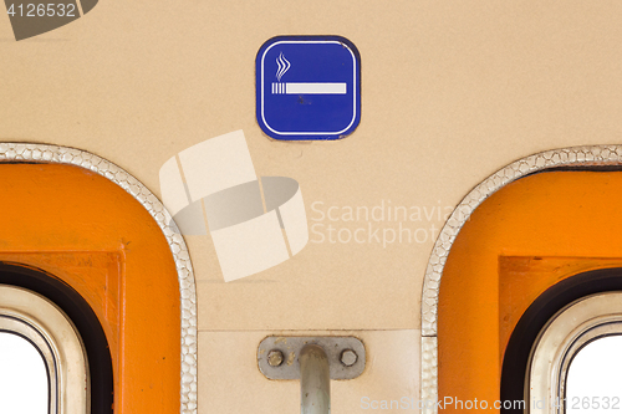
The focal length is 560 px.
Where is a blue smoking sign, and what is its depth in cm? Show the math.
Location: (307, 87)
Opposite edges: (256, 92), (360, 82)
Span in the image = √((360 - 256)² + (92 - 82)²) = 104 px
Physical span ≈ 10.0 cm
Distance from the camera = focal length × physical span / span in the image = 560 × 10.0 / 104 = 53.8 cm
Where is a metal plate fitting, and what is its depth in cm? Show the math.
Location: (289, 353)
Opposite edges: (258, 356), (365, 356)
Span in the image = 365 - 258 = 107 px
Physical span ≈ 10.4 cm
Distance from the camera = focal length × physical span / span in the image = 560 × 10.4 / 107 = 54.4 cm
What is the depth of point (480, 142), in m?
0.543
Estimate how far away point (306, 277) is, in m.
0.549
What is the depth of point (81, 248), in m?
0.590
